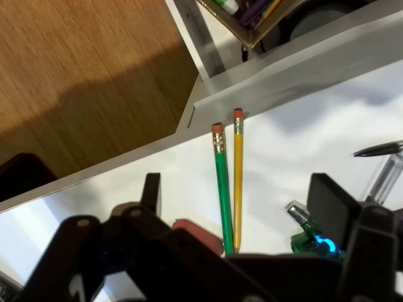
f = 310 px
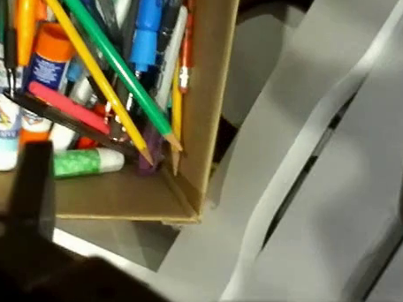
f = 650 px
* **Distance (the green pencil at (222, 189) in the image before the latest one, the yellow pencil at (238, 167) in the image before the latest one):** 27 mm
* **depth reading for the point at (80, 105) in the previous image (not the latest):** 1081 mm
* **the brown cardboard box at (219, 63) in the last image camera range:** 438 mm
